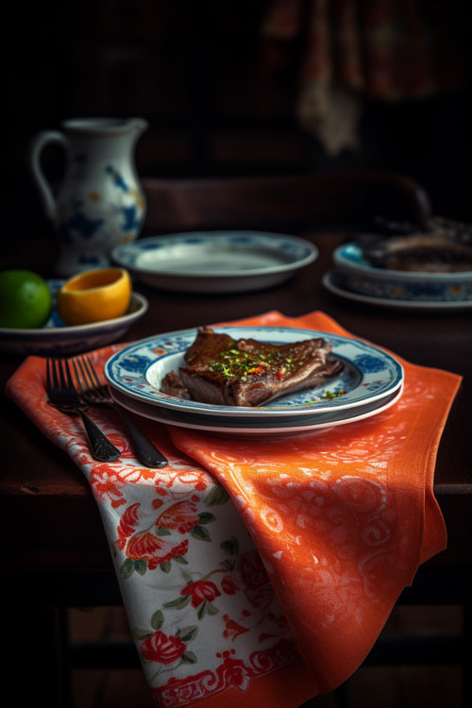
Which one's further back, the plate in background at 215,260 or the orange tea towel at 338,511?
The plate in background sits farther back.
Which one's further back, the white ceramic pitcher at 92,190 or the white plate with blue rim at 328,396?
The white ceramic pitcher sits farther back.
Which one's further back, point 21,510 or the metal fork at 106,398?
The metal fork at 106,398 sits farther back.
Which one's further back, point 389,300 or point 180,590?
Point 389,300 sits farther back.
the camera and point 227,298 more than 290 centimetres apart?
No.
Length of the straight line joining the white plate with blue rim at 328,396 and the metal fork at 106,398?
Looks like 19.2 centimetres.
